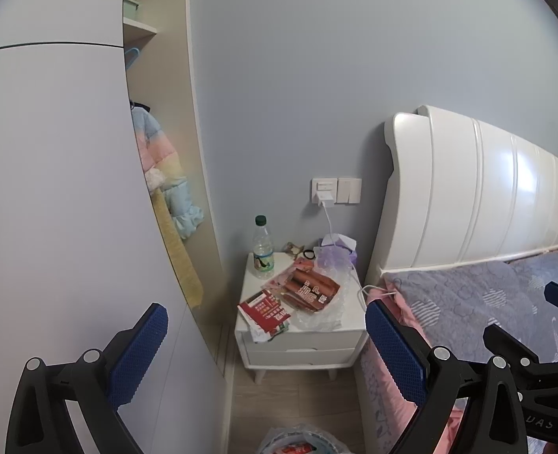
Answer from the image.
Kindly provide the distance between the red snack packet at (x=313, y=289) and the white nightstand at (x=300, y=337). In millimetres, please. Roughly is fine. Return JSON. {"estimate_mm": 150}
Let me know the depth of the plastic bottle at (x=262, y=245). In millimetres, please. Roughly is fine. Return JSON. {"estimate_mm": 727}
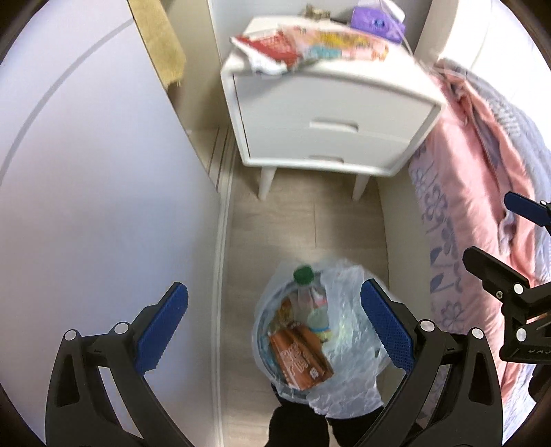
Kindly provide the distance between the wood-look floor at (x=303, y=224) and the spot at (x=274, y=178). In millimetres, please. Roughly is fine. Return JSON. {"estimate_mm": 206}
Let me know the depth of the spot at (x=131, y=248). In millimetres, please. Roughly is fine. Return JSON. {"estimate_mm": 232}
